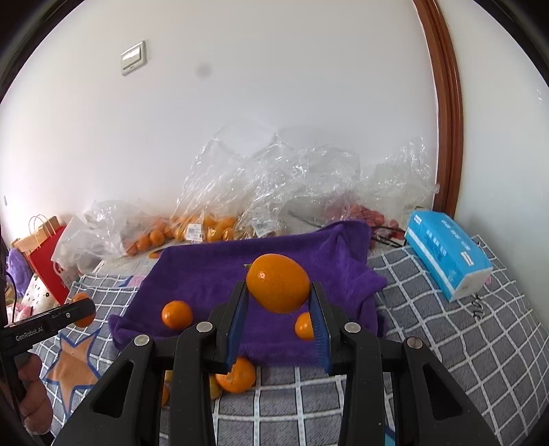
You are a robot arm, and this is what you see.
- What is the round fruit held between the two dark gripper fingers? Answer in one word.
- Orange
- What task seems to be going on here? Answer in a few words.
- Picking up and moving oranges
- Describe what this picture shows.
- A gripper holds an orange over a table with a patterned cloth, a purple cloth, more oranges, clear plastic bags of fruit and a blue box.
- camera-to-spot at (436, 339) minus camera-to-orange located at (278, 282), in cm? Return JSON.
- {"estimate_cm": 6.9}
